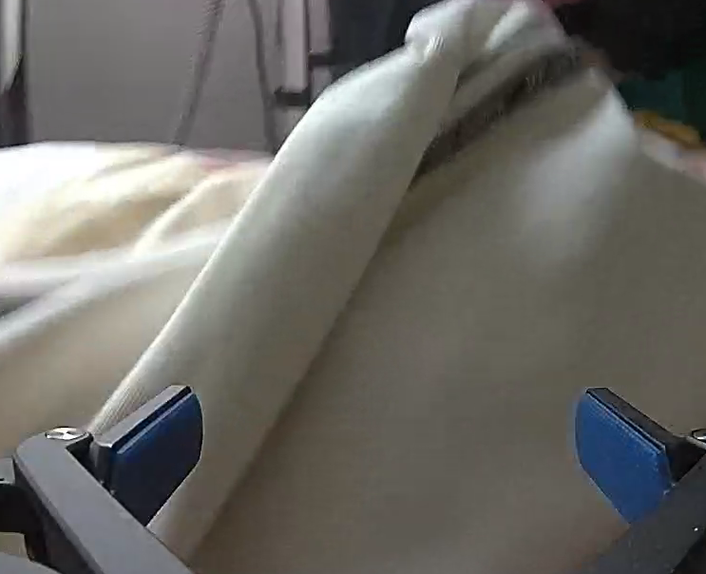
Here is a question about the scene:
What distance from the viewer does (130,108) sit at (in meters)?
1.60

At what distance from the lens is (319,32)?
95.8 cm

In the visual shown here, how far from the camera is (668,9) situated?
104.5cm

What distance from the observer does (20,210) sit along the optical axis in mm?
384

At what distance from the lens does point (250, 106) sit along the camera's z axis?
1.46 m

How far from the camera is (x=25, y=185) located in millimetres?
407

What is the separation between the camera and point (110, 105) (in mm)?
1599
